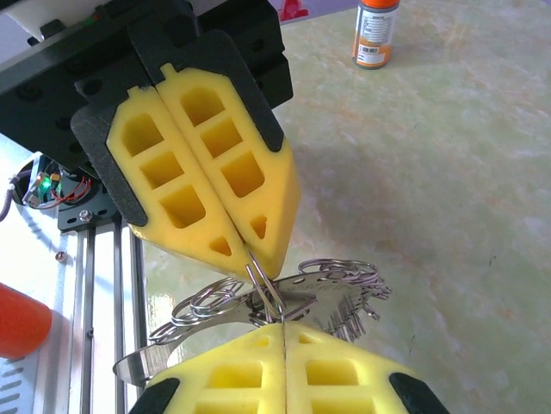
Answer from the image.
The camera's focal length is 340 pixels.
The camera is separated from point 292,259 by 0.341 m.
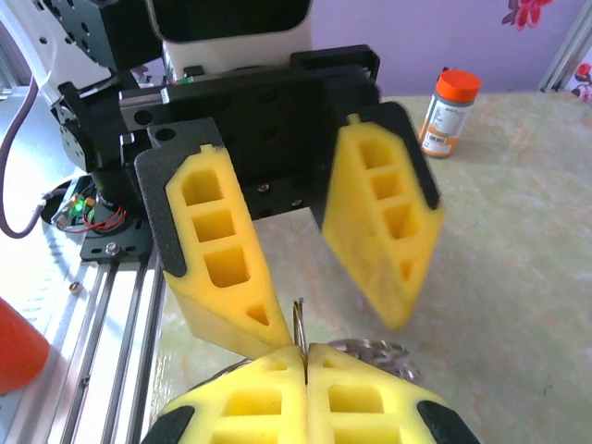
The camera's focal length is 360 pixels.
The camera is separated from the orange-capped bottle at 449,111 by 0.465 m.
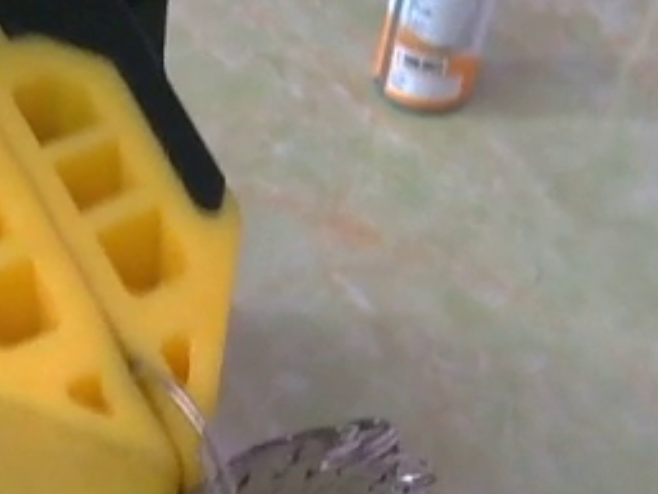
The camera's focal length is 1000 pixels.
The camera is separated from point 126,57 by 0.140 m.
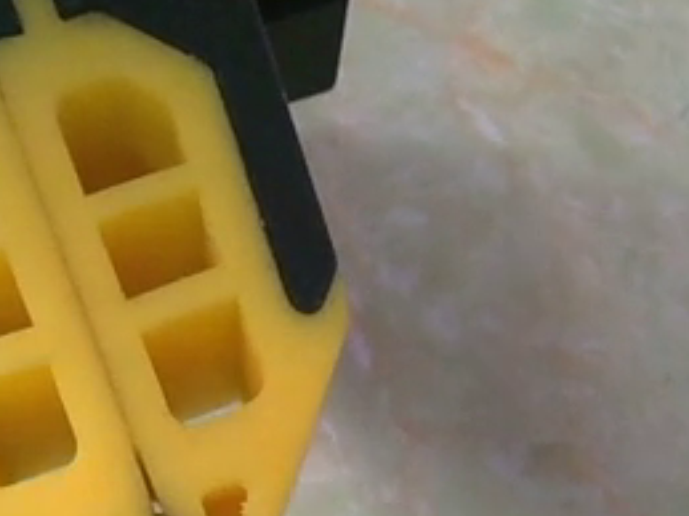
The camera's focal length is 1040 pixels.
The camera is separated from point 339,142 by 0.419 m.
